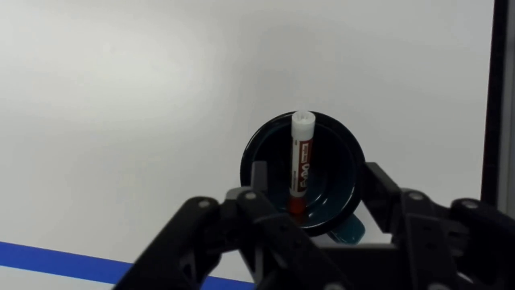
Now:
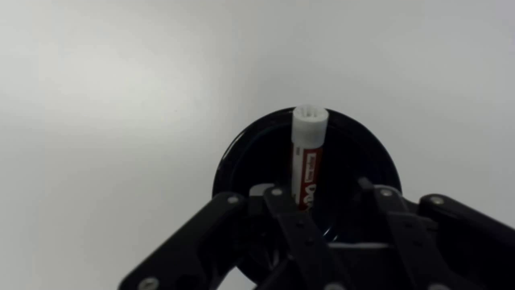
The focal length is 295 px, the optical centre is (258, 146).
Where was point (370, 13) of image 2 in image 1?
[350, 23]
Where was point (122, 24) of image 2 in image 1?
[152, 43]
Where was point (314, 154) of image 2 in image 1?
[307, 144]
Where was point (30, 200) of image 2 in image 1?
[97, 185]
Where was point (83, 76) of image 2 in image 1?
[126, 87]
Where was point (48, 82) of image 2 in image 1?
[99, 93]
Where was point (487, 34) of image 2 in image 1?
[444, 37]
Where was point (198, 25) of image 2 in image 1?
[213, 41]
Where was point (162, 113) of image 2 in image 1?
[190, 114]
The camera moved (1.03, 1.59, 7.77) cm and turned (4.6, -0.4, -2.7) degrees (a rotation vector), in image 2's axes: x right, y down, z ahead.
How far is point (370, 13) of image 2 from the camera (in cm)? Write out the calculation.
In image 1: (350, 23)
Lens distortion: small
Corrected for the turn = (350, 23) rotated by (-4.6, 0.4, 2.7) degrees = (355, 54)
Parallax in y = 54 - 13 = 41 px
Pixels from centre = 54 - 146 = -92 px
Depth = (focal length · move down - pixels from centre · move ahead) / parallax = (295 · 1.59 - (-92) · 7.77) / 41 = (469.05 - (-714.84)) / 41 = 1183.89 / 41 = 28.9 cm
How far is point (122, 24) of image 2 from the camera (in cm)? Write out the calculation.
In image 1: (152, 43)
Lens distortion: small
Corrected for the turn = (152, 43) rotated by (-4.6, 0.4, 2.7) degrees = (161, 64)
Parallax in y = 64 - 24 = 40 px
Pixels from centre = 64 - 146 = -82 px
Depth = (focal length · move down - pixels from centre · move ahead) / parallax = (295 · 1.59 - (-82) · 7.77) / 40 = (469.05 - (-637.14)) / 40 = 1106.19 / 40 = 27.7 cm
